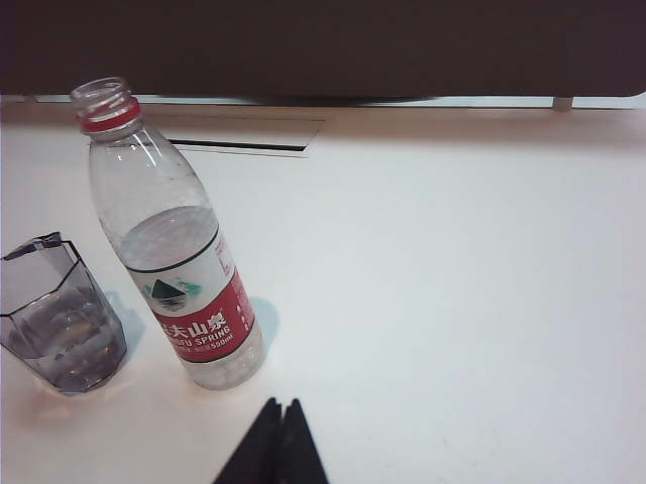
Is the mug located at <61, 323> further away from the camera than the bottle located at <177, 253>? Answer: yes
So how far away from us is the spot at pixel <441, 371> in this picture (cm)? Roughly is fine. Write numbers in words. Answer: thirty-three centimetres
Order the spot at pixel <492, 463> and the spot at pixel <363, 85> by distance to the camera: which is closest? Answer: the spot at pixel <492, 463>
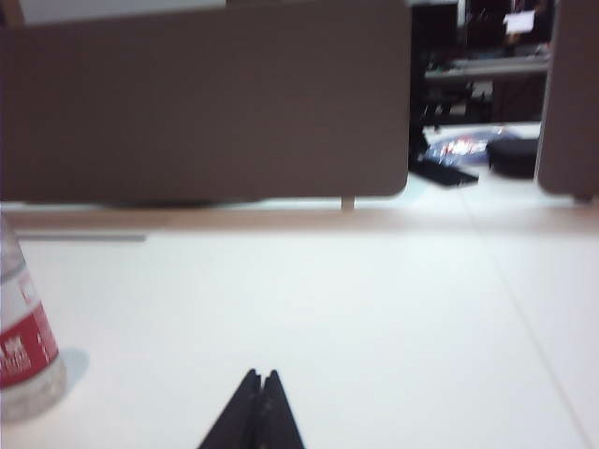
Is the spot at pixel <186, 409> further away from the camera than the spot at pixel <532, 233>? Answer: no
So how far away from us is the spot at pixel <142, 181> in this picture (cm)? Roughly is fine. Write numbers in words. Answer: seventy-eight centimetres
Order the spot at pixel <357, 247> and the spot at pixel <170, 175> by distance to the camera: which is closest? Answer: the spot at pixel <357, 247>
